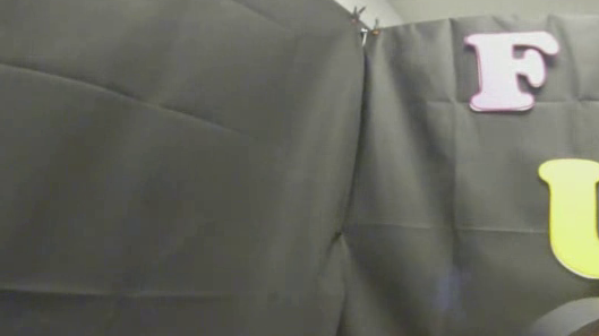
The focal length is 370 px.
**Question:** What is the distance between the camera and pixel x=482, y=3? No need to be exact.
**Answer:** 2370 mm

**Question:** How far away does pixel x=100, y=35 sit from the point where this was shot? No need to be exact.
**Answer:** 581 mm

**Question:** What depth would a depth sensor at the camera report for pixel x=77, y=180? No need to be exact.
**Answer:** 533 mm

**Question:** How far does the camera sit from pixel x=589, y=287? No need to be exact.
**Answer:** 591 mm

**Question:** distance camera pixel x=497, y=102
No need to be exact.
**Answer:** 923 mm

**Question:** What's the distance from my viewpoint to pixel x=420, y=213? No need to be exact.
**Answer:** 920 mm

